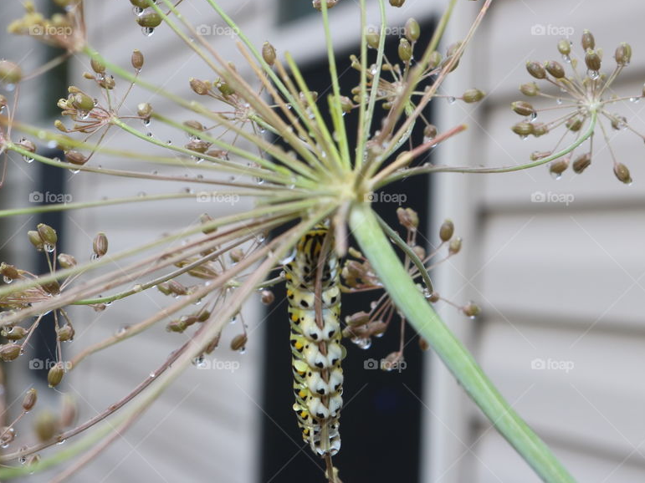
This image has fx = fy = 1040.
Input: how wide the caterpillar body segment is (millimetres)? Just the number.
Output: 8
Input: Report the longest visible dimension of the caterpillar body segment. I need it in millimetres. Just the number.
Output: 37
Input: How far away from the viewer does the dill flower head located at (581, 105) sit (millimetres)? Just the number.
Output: 186
